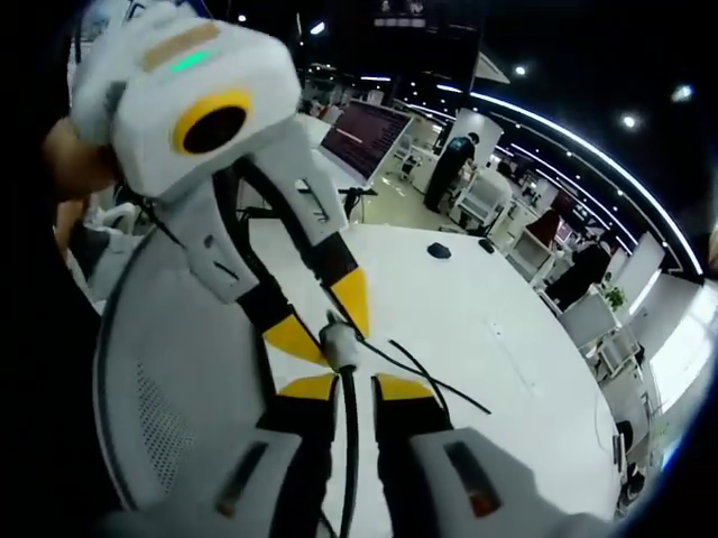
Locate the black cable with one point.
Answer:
(351, 450)

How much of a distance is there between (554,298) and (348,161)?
2.75 meters

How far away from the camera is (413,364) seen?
418mm

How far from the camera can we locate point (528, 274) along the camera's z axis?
190.2cm

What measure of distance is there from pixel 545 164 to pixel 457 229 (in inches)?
155.25

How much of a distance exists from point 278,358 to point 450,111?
21.161 feet

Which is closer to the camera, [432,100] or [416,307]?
[416,307]

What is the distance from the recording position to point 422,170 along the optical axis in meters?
3.95

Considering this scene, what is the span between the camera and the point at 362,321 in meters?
0.14

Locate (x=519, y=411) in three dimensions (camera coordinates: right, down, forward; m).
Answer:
(0.381, 0.331, 0.384)

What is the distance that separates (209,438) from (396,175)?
4.84m

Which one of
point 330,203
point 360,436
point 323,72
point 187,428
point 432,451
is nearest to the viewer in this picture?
point 432,451

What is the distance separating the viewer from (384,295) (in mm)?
544

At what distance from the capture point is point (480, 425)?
0.34m

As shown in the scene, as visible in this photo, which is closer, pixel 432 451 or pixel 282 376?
pixel 432 451

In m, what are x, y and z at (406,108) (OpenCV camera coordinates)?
(1.215, -4.070, 4.787)

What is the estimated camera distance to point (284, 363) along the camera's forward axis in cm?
33.8

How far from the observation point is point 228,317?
0.36m
